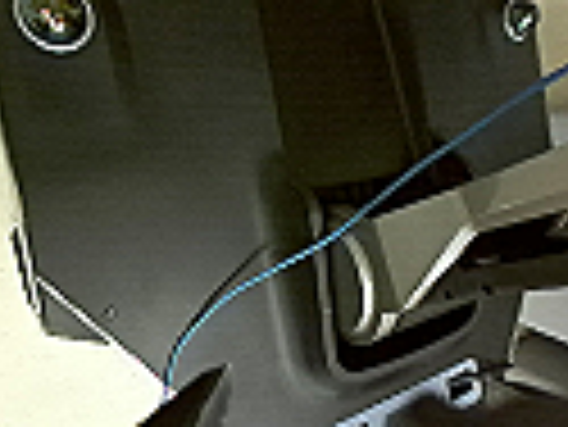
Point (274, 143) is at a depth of 38cm.
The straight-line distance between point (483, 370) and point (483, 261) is 29cm.
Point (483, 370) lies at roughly 51cm from the camera.
